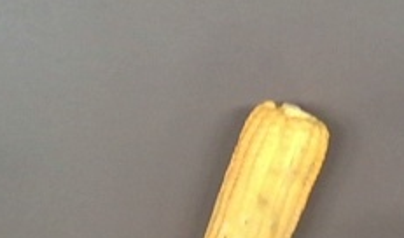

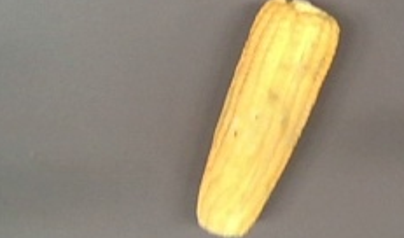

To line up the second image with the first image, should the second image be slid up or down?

Down.

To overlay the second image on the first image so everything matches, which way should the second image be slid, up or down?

Down.

